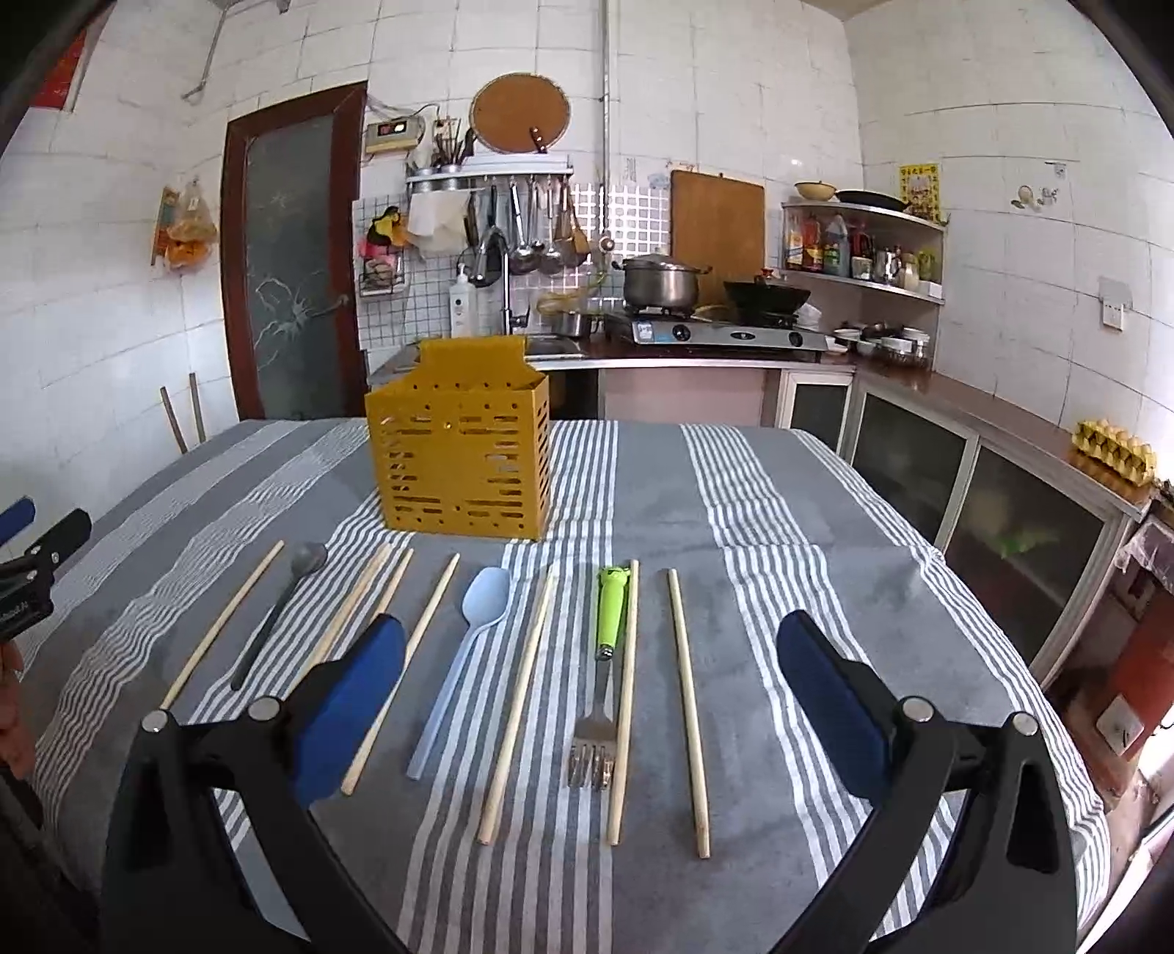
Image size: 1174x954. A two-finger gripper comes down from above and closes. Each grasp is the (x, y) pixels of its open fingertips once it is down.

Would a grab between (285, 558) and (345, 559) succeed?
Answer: No

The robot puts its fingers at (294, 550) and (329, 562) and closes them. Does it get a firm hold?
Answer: Yes

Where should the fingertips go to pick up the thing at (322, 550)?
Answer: [[295, 581], [332, 539]]

